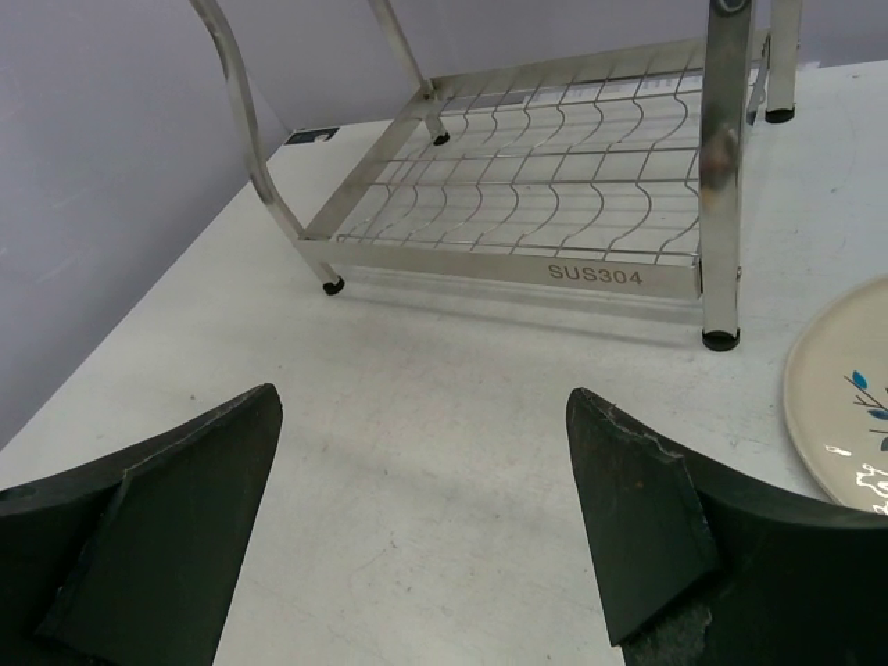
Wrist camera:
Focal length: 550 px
Prompt: Compared with the jaws, is the round cream plate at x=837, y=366 on the left or the right?
Response: It's right for the round cream plate.

Prompt: Is the round cream plate still farther away than 70 mm along the line the tool tip is pointing? True or false?
Response: true

